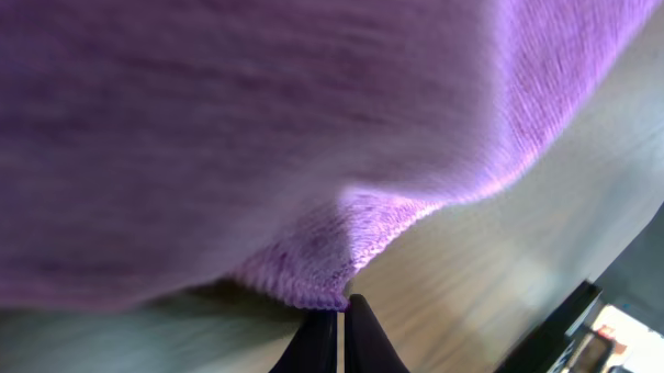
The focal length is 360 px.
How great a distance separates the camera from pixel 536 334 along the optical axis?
36.7 centimetres

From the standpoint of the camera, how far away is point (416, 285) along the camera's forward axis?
126mm

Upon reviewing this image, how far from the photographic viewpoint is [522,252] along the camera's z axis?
0.633ft

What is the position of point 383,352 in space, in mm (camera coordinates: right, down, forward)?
(9, 29, 63)

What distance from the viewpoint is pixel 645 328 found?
2.962 meters

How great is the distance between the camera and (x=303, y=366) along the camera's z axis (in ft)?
0.192

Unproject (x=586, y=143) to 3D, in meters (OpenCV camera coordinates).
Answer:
(0.126, -0.021, 0.173)

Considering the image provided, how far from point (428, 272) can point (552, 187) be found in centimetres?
9.1

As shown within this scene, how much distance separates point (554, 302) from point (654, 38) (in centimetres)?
27.9

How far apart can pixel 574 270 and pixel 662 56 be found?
22.6cm

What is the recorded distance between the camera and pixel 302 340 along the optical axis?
2.65 inches

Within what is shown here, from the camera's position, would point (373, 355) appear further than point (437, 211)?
No

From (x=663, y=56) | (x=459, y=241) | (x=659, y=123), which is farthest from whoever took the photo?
(x=659, y=123)

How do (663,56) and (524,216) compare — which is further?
(663,56)

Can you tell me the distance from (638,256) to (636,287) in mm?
287

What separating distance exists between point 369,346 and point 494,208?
0.094 m

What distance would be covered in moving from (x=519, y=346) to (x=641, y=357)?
375.5 centimetres

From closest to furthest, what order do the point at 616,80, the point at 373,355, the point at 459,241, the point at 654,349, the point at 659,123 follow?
the point at 373,355 → the point at 459,241 → the point at 616,80 → the point at 659,123 → the point at 654,349

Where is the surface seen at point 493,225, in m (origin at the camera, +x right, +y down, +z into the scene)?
(0.066, 0.016, 0.145)

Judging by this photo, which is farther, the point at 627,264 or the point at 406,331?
the point at 627,264

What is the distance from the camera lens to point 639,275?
296.2 centimetres

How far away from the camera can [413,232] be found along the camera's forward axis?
0.352 feet

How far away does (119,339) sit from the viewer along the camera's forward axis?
6.1cm
